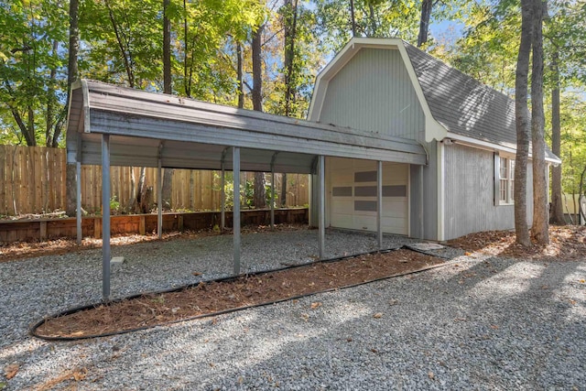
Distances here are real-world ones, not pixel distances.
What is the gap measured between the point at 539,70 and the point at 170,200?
11.2 meters

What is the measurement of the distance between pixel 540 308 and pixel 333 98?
28.5 feet

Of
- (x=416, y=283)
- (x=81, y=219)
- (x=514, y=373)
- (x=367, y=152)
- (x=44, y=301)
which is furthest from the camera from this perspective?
(x=81, y=219)

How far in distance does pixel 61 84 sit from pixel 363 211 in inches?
410

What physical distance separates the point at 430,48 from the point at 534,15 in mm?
10080

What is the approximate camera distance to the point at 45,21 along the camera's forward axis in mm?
10328

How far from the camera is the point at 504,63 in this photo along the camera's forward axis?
50.2 ft

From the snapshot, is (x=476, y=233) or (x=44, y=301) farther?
(x=476, y=233)

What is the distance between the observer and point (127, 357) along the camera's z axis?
94.0 inches

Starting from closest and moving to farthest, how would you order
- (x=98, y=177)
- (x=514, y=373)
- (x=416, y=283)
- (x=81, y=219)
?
(x=514, y=373), (x=416, y=283), (x=81, y=219), (x=98, y=177)

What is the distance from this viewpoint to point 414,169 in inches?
314

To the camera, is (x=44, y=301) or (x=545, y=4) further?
(x=545, y=4)

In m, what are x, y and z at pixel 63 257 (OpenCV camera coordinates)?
(-4.32, 1.17, 5.57)

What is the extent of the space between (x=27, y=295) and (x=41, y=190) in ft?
20.1

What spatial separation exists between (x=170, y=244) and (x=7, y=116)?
41.2 ft

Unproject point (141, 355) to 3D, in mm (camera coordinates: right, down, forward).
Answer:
(-1236, 1307, 2416)

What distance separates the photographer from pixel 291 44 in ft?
45.0

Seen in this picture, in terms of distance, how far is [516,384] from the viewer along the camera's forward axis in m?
2.14

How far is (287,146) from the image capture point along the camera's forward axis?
16.1 ft

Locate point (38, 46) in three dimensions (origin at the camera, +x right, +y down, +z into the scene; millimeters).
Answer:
(-8102, -4759, 9445)

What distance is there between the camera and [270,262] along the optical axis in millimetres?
5414

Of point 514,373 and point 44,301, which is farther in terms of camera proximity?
point 44,301

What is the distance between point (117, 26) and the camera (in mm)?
9305
